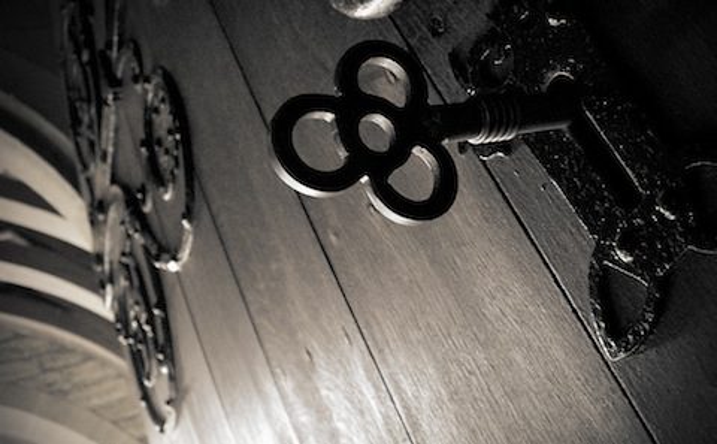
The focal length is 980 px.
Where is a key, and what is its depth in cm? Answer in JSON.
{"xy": [407, 130], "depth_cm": 28.7}
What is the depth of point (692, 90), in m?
0.297
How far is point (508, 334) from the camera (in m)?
0.357
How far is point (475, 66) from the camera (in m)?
0.350
